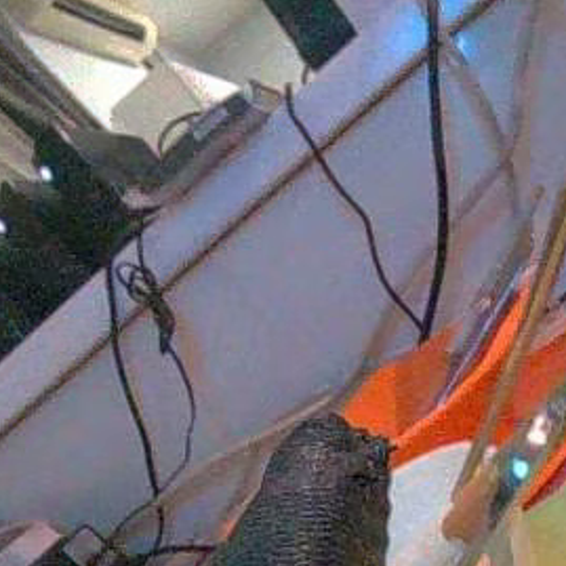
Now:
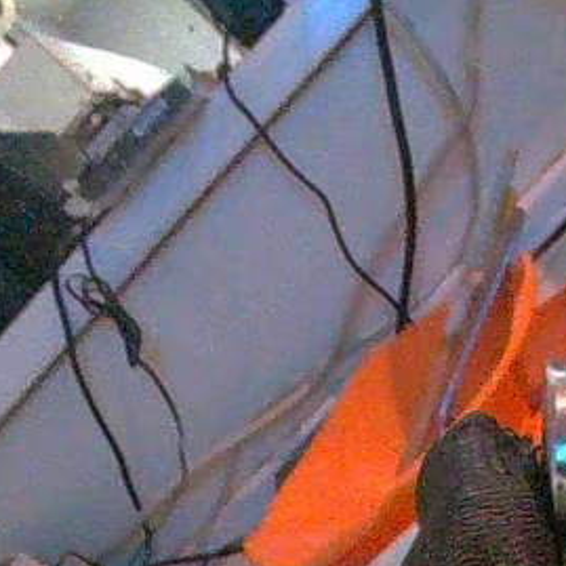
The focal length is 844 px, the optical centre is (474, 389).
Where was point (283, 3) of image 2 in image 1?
[353, 33]
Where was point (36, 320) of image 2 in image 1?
[87, 303]
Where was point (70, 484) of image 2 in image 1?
[97, 462]
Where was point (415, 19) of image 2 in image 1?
[473, 59]
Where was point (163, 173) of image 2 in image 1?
[219, 178]
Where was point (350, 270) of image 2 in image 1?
[381, 288]
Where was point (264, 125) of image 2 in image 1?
[318, 144]
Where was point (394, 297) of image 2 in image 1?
[419, 318]
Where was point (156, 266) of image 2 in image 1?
[203, 264]
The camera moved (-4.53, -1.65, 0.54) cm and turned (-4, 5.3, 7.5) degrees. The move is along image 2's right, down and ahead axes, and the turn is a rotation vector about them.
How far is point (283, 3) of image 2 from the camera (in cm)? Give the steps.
Same point in image 1: (353, 33)
Lens distortion: too large to triangulate
Depth ≈ 57.1 cm
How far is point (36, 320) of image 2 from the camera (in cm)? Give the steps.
Same point in image 1: (87, 303)
Lens distortion: small
Without the rotation = (87, 303) rotated by (4, -5.3, -7.5) degrees = (-28, 297)
Parallax in x = -28 - 36 = -64 px
Pixels from centre = -28 - 474 = -502 px
Depth = (focal length · move right - pixels from centre · move ahead) / parallax = (844 · (-4.53) - (-502) · 0.54) / (-64) = (-3823.32 - (-271.08)) / (-64) = -3552.24 / (-64) = 55.5 cm
